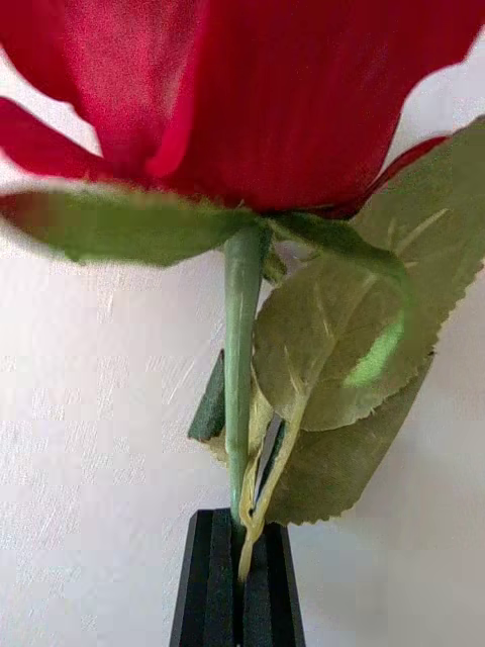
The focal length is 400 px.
The camera sees pixel (157, 370) at a depth of 11.3cm.
The camera sees pixel (219, 555) at a depth of 8.8cm.
The camera sees pixel (101, 602) at a depth of 11.2cm.
